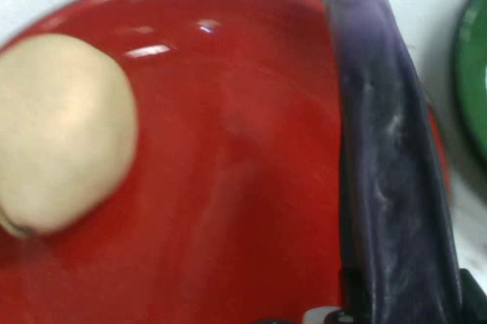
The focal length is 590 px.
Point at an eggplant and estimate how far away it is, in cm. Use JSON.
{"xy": [394, 204], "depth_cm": 16.7}
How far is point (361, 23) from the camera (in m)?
0.188
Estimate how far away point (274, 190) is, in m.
0.305
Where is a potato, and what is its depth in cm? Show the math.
Position in the image: (54, 130)
Endpoints: (64, 35), (64, 226)
Apparent size = 226 − 35 = 191 px
Physical size ≈ 8.4 cm
Depth = focal length × physical size ÷ apparent size = 590 × 8.4 ÷ 191 = 25.9 cm
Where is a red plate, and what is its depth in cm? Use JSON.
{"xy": [218, 252], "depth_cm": 29.2}
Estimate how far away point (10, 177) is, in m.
0.246
